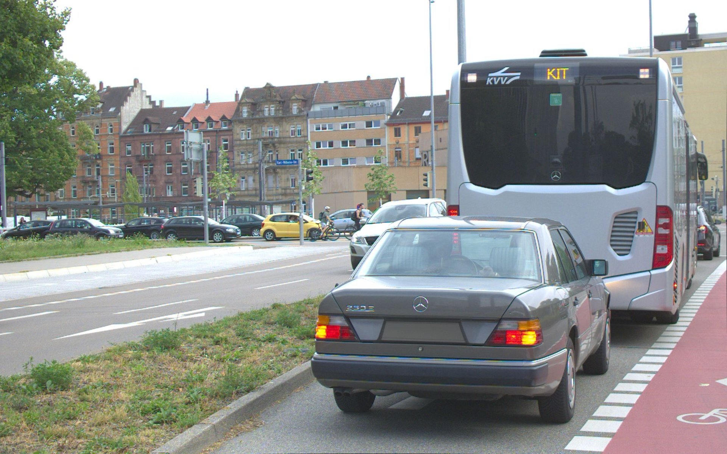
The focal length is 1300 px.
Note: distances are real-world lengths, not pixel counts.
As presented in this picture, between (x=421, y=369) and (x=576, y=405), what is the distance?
1409 millimetres

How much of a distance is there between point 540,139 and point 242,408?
6044 mm

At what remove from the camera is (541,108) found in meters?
14.3

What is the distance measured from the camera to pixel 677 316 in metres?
16.4

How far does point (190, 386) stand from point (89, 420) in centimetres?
163

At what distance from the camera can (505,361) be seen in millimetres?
8136

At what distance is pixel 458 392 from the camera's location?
8.25 meters

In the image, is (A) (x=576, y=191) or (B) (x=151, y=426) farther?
(A) (x=576, y=191)

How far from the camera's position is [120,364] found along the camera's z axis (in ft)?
39.2

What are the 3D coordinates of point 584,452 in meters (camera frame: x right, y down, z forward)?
(1.41, 1.44, 8.17)

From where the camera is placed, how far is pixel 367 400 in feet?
30.0

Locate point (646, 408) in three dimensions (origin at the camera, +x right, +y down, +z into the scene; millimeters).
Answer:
(2192, 1420, 9979)

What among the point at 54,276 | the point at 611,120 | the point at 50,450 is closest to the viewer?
the point at 50,450

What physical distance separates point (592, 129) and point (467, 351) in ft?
21.1

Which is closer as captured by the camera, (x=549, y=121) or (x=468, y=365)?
(x=468, y=365)

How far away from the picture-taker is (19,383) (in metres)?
10.6

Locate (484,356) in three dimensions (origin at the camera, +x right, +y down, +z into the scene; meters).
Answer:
(0.78, 0.84, 8.19)

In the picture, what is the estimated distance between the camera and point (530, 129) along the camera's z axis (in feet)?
46.7

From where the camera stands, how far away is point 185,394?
1007 cm

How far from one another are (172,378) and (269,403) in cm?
176

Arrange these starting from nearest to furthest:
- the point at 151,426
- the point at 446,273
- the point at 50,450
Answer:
the point at 50,450, the point at 151,426, the point at 446,273

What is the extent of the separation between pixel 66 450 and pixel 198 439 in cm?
81

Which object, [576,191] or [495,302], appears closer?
[495,302]
